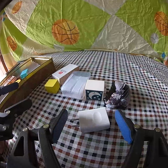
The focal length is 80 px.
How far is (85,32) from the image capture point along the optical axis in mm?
334

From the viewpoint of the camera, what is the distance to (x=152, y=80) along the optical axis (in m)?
0.199

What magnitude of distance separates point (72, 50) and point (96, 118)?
409 millimetres

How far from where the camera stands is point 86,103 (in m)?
0.165

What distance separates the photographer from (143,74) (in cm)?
22.6

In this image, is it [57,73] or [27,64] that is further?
[27,64]

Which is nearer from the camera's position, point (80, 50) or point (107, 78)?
point (107, 78)

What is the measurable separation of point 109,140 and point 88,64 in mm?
258

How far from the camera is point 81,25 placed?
31.3cm

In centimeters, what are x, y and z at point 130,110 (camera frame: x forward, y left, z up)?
(13.8, -9.5, -5.4)

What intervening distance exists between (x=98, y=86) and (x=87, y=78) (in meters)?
0.048

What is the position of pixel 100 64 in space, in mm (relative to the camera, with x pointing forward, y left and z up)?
(294, -64, 77)

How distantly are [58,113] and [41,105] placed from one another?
0.056m

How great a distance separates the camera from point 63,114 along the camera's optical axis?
9.7 centimetres

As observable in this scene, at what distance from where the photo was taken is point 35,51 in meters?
0.466

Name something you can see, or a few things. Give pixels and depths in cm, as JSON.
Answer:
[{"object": "white plug adapter", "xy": [94, 121], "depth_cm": 11.2}]

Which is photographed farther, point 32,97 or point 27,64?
point 27,64

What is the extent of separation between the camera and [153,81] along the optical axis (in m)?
0.195
